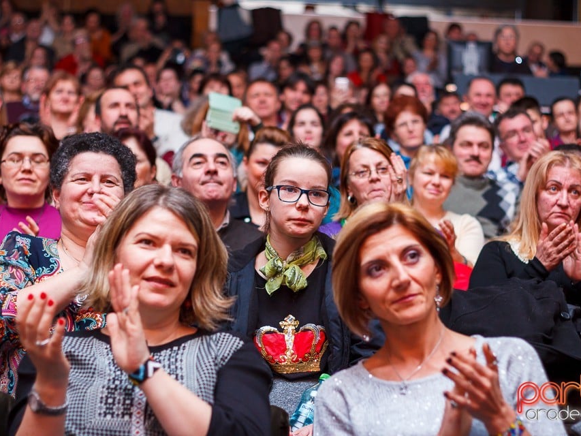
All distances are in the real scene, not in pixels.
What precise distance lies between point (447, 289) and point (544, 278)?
101 centimetres

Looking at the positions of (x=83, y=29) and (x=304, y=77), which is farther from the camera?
(x=83, y=29)

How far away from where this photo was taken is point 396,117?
495 cm

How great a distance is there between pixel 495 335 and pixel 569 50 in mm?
9710

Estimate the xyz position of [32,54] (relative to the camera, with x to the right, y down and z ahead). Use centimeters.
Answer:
(-251, -159, 788)

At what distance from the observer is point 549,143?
4906 millimetres

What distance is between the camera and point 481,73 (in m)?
8.86

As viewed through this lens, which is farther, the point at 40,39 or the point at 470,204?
the point at 40,39

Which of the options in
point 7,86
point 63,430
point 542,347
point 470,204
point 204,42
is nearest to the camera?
point 63,430

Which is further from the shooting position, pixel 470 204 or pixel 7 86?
pixel 7 86

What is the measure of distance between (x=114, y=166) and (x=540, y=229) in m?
1.60

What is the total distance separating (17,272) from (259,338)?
0.79 m

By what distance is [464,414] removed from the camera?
1713mm

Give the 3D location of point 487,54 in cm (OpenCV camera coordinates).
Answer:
(225, -188, 920)

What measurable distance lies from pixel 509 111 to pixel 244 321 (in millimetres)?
2857

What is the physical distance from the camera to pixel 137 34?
9.16m

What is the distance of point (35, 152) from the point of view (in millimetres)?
3325

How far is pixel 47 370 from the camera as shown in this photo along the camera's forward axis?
70.0 inches

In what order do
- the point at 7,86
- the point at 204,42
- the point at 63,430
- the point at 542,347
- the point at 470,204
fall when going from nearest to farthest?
the point at 63,430
the point at 542,347
the point at 470,204
the point at 7,86
the point at 204,42

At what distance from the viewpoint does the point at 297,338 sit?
268 cm

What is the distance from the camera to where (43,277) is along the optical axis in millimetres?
2467

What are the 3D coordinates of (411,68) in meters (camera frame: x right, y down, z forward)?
(1.29, -1.60, 8.61)

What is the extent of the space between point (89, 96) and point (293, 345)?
2669mm
